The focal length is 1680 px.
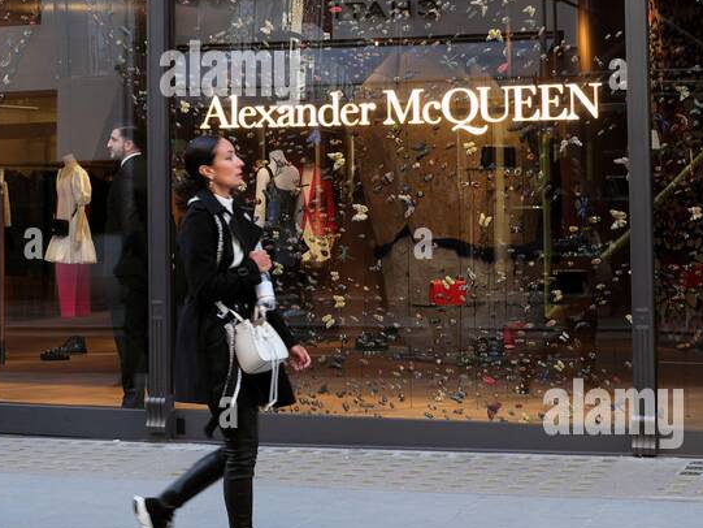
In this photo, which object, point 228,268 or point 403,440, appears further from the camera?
point 403,440

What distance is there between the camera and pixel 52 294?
39.1ft

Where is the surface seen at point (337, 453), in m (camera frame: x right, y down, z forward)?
(-0.10, 1.22, 11.02)

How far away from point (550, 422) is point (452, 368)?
720 millimetres

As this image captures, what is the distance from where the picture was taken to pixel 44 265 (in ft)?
39.1

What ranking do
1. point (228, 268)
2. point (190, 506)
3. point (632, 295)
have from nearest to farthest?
point (228, 268) < point (190, 506) < point (632, 295)

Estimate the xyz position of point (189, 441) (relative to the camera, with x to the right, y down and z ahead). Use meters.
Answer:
(-1.10, 1.20, 11.43)

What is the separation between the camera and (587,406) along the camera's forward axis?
10796mm

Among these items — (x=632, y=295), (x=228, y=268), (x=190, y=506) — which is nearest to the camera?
(x=228, y=268)

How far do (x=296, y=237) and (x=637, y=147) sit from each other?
2.38 metres

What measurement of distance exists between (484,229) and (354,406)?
1.47m

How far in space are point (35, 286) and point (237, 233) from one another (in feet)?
16.9

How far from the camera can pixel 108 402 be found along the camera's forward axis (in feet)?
38.5

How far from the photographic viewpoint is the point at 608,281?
10.7 meters

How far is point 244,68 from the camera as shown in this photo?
1141 cm

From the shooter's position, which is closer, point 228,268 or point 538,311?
point 228,268

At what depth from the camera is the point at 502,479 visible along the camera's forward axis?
9.92 meters

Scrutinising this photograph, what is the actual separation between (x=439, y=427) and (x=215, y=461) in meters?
3.92

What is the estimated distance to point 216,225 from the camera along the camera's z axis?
7.10 meters

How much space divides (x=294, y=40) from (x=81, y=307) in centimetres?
244

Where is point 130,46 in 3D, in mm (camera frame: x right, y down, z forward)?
(-1544, -1520, 11603)

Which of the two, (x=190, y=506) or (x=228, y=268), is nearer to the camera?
(x=228, y=268)

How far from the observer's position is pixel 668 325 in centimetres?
1057
